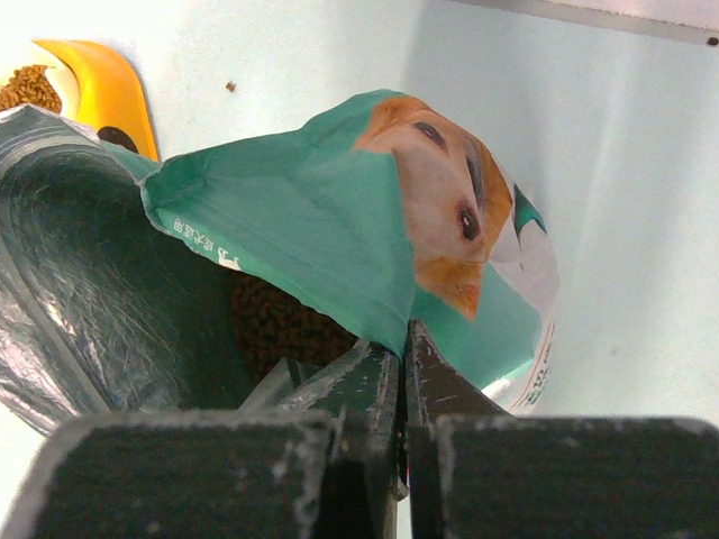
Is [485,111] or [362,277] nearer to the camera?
[362,277]

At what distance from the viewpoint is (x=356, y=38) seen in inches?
20.89

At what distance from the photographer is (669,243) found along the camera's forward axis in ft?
1.406

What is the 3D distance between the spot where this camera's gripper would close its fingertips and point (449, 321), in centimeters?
1.8

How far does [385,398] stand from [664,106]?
1.672 feet

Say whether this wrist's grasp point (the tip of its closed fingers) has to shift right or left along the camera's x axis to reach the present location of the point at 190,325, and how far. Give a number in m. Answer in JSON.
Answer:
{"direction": "left", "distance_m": 0.071}

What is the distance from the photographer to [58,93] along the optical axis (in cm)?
51.8

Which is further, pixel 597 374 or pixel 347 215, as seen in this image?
pixel 597 374

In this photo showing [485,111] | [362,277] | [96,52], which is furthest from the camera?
[96,52]

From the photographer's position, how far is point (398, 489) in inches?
3.42

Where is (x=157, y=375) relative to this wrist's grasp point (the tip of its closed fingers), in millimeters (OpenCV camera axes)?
(-77, 16, 12)

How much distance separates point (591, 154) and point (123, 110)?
0.489m

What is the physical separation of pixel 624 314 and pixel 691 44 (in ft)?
0.955

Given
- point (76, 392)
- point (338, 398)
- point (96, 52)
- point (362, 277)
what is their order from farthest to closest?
point (96, 52)
point (76, 392)
point (362, 277)
point (338, 398)

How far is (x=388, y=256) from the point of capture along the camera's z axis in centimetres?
13.4

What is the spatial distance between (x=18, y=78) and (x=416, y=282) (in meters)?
0.599

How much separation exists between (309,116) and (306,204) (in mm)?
404

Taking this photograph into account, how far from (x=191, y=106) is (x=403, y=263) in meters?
0.493

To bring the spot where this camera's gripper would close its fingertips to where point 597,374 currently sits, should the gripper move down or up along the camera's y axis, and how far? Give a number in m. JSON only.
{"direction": "down", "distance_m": 0.077}

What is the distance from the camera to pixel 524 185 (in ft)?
1.523

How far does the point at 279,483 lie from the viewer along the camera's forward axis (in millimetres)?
32

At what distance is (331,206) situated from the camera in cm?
14.5

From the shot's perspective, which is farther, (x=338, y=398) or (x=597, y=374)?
(x=597, y=374)

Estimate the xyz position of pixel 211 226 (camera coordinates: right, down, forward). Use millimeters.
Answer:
(-40, -12, 136)

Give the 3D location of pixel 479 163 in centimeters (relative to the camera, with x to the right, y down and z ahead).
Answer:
(4.8, -4.3, 19.1)

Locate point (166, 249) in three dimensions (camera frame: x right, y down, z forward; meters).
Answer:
(-0.067, -0.007, 0.175)

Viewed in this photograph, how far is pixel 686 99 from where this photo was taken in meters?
0.451
